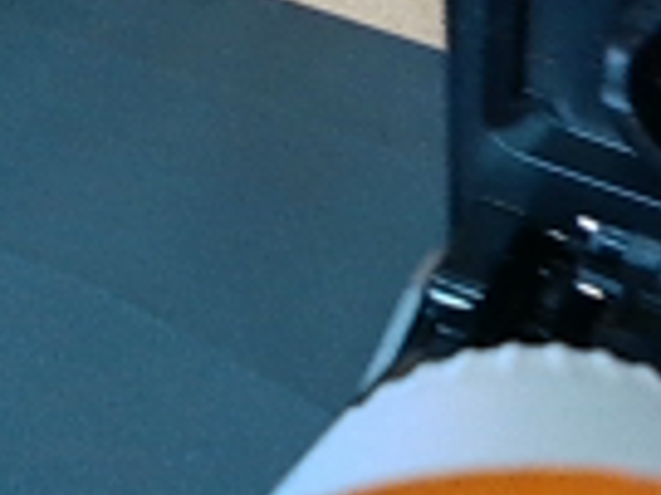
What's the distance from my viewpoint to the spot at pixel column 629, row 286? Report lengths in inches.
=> 11.9 inches
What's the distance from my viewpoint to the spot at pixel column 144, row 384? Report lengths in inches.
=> 24.3 inches
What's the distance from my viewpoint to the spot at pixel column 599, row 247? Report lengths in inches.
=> 12.1 inches
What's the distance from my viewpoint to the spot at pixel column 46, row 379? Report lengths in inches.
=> 24.4 inches
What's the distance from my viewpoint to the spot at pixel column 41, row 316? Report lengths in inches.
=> 25.2 inches
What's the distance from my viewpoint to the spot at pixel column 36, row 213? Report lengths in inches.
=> 26.6 inches
